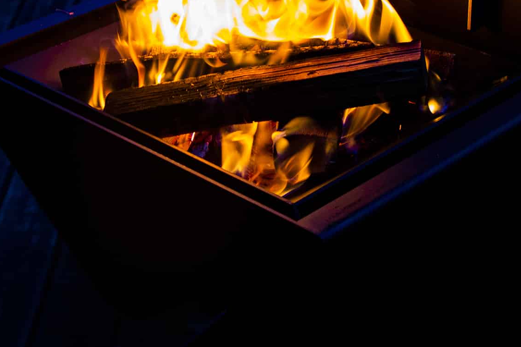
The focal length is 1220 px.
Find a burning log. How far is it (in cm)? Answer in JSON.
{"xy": [274, 90], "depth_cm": 123.9}
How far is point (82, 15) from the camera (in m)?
1.442
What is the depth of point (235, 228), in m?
1.144
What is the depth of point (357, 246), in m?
1.128
